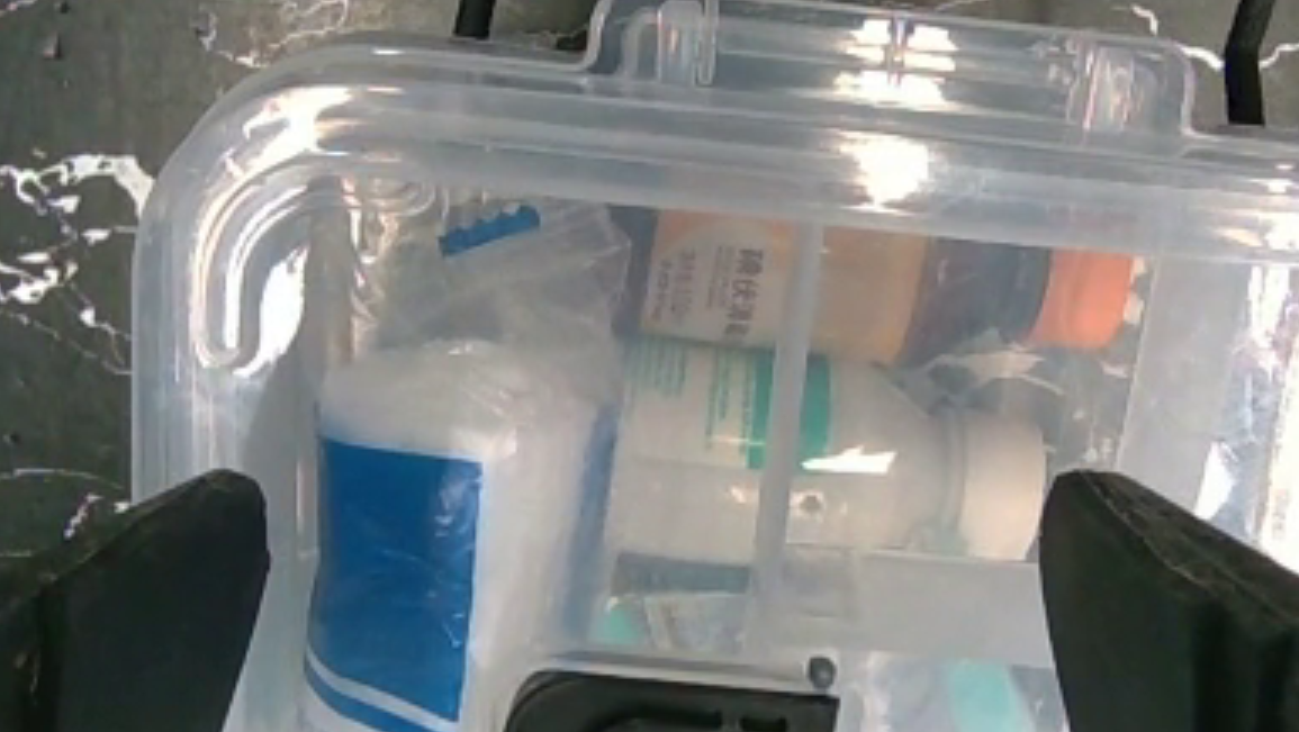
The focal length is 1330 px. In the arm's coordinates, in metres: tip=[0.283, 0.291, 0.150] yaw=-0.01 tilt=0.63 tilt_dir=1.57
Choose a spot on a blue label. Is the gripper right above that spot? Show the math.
Blue label: at (399, 511)
Spot straight below the gripper: (650, 472)
Gap right in the picture ≈ -0.028 m
Gap up in the picture ≈ -0.003 m
Picture right, in the arm's axes = (cos(yaw), sin(yaw)) = (cos(-0.01), sin(-0.01)) = (1.000, -0.010)
Picture up, in the arm's axes = (-sin(yaw), cos(yaw)) = (0.010, 1.000)
Move = gap right × picture right + gap up × picture up = -0.028 × (1.000, -0.010) + (-0.003) × (0.010, 1.000) = (-0.028, -0.003) m
Target = tip + move = (0.283, 0.291) + (-0.028, -0.003) = (0.255, 0.288) m
Length of the move = √((-0.028)² + (-0.003)²) = 0.028 m
Lined up (within 0.02 m)? 0.028 ≥ 0.02, so no
